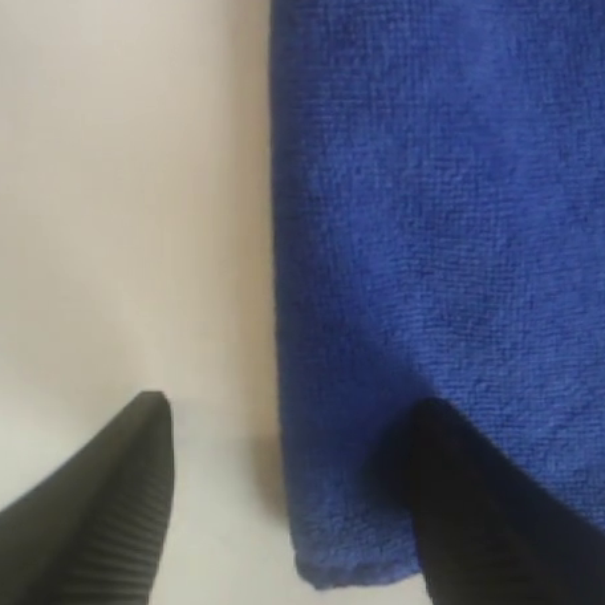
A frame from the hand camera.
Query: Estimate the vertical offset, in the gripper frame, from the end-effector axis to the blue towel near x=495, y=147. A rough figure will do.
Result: You'd move 5 cm up.
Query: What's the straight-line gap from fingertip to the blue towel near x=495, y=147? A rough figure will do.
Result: About 6 cm straight-line.
